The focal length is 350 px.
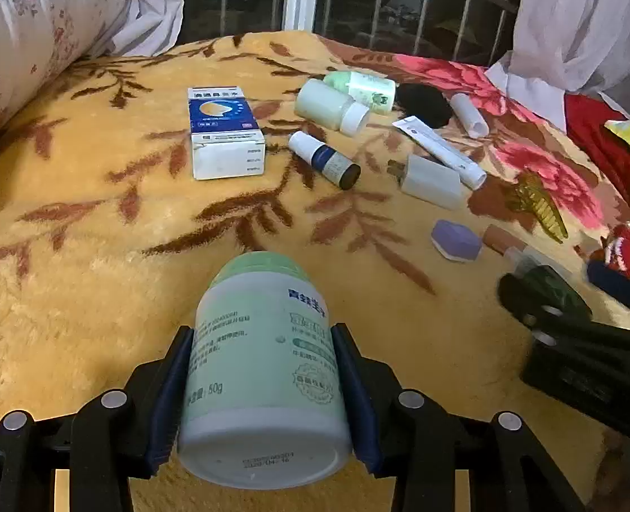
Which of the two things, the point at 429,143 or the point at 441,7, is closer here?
the point at 429,143

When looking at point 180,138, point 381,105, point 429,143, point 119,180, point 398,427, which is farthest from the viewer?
point 381,105

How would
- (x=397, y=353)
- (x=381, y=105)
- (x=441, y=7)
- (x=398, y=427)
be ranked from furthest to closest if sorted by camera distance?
(x=441, y=7) > (x=381, y=105) > (x=397, y=353) > (x=398, y=427)

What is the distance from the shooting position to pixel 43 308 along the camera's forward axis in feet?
0.42

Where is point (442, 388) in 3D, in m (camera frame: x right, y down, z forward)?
(0.058, 0.058, 0.138)

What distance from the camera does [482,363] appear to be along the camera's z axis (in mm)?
150

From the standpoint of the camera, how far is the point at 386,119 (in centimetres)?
38.4

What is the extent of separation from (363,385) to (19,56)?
36.6cm

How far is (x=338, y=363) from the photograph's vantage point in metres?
0.10

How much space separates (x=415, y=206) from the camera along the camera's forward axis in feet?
0.90

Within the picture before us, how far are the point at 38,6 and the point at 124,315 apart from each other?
0.33 m

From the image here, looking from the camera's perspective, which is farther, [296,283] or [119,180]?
[119,180]

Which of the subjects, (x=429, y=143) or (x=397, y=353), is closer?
(x=397, y=353)

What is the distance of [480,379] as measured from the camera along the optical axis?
0.14 m

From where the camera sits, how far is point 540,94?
1.754 ft

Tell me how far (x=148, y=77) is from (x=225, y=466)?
462 mm

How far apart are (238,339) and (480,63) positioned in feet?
3.01

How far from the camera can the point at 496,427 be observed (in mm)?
68

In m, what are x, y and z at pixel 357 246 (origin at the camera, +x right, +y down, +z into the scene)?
(0.027, -0.006, 0.221)

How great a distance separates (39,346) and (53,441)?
0.265ft

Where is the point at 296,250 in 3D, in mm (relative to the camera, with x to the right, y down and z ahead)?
(-11, -3, 205)

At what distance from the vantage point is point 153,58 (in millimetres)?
431

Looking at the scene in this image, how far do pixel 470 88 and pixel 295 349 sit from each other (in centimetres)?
65.0
